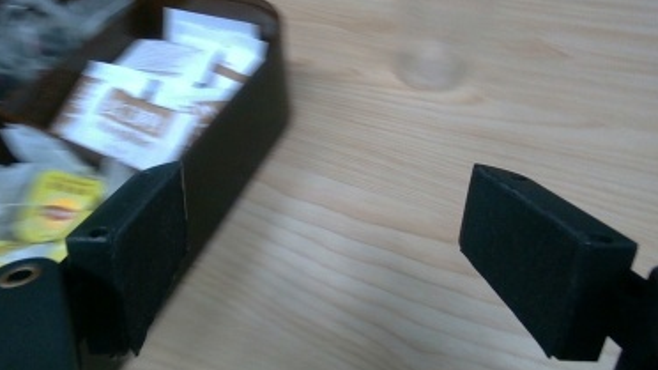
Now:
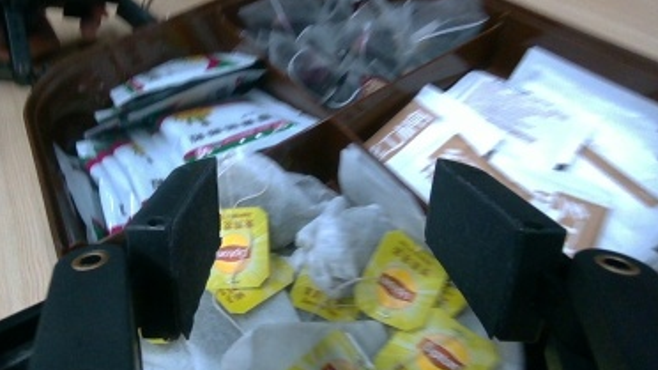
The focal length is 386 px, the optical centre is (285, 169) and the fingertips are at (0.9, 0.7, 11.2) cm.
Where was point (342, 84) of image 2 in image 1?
[23, 84]
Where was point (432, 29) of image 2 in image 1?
[94, 17]
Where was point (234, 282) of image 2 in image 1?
out of view
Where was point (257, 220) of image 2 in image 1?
out of view
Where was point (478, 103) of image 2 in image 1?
[139, 61]
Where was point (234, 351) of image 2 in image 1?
out of view
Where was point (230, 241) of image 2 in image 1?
out of view
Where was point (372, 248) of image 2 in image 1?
[23, 191]
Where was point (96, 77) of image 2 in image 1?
out of view
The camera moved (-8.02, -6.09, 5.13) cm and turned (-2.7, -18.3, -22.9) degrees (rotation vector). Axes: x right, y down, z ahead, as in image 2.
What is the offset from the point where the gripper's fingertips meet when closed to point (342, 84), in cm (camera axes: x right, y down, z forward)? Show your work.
Match in image 1: (23, 84)
Lens distortion: small
Without the rotation = (23, 84) rotated by (2.7, 18.3, 22.9) degrees = (218, 15)
Parallax in x = 218 - 342 = -124 px
Pixels from centre = 218 - 285 = -67 px
Depth = (focal length · move right - pixels from centre · move ahead) / parallax = (386 · (-8.02) - (-67) · 5.13) / (-124) = (-3095.72 - (-343.71)) / (-124) = -2752.01 / (-124) = 22.2 cm
Right of the camera = (x - centre x) · depth / focal length = (342 - 285) · 22.2 / 386 = 3.3 cm
Down from the camera = (y - centre y) · depth / focal length = (84 - 169) · 22.2 / 386 = -4.9 cm
Offset = (right, down, depth) - fingertips = (3.3, -4.9, 22.2) - (0.9, 0.7, 11.2) = (2.4, -5.6, 11.0) cm
Between the fingers? no
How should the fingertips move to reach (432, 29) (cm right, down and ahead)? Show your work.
Match in image 1: (94, 17)
Lens distortion: small
Without the rotation = (94, 17) rotated by (2.7, 18.3, 22.9) degrees = (296, -28)
Parallax in x = 296 - 432 = -136 px
Pixels from centre = 296 - 285 = 11 px
Depth = (focal length · move right - pixels from centre · move ahead) / parallax = (386 · (-8.02) - 11 · 5.13) / (-136) = (-3095.72 - 56.43) / (-136) = -3152.15 / (-136) = 23.2 cm
Right of the camera = (x - centre x) · depth / focal length = (432 - 285) · 23.2 / 386 = 8.8 cm
Down from the camera = (y - centre y) · depth / focal length = (29 - 169) · 23.2 / 386 = -8.4 cm
Offset = (right, down, depth) - fingertips = (8.8, -8.4, 23.2) - (0.9, 0.7, 11.2) = (7.9, -9.1, 12.0) cm
Between the fingers? no
